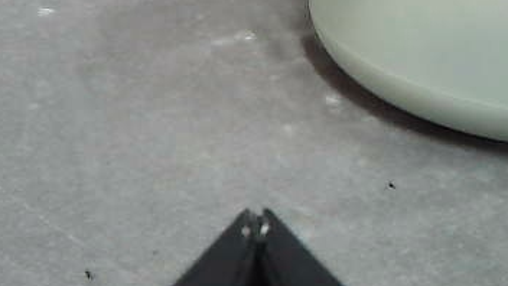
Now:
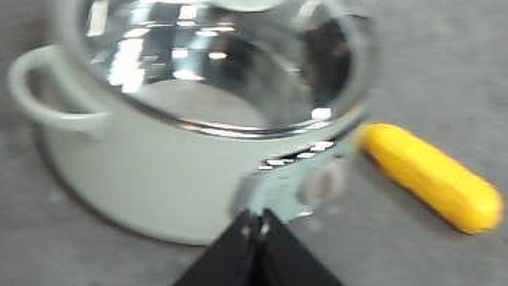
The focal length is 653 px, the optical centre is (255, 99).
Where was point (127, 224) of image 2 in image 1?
[433, 104]
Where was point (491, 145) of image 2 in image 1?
out of view
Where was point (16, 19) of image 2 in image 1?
out of view
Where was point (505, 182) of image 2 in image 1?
out of view
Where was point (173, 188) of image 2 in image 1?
out of view
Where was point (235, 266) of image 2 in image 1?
on the gripper
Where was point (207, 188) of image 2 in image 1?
out of view
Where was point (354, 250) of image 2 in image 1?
out of view
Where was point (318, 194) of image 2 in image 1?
out of view
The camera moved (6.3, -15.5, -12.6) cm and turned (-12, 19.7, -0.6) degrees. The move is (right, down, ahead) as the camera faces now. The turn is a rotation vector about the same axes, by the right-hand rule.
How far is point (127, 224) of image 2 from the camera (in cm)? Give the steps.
Match in image 1: (433, 104)
Lens distortion: small
Without the rotation = (433, 104) rotated by (12, -19.7, 0.6) degrees = (205, -33)
Disparity in y = -33 - 224 = -257 px
Pixels from centre = -33 - 99 = -132 px
Depth = (focal length * move down - pixels from centre * move ahead) / disparity = (653 * (-15.5) - (-132) * (-12.6)) / (-257) = (-10121.5 - 1663.2) / (-257) = -11784.7 / (-257) = 45.9 cm
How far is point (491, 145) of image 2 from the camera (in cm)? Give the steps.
Match in image 1: out of view, so can't triangulate
Depth by eye ≈ 64.8 cm
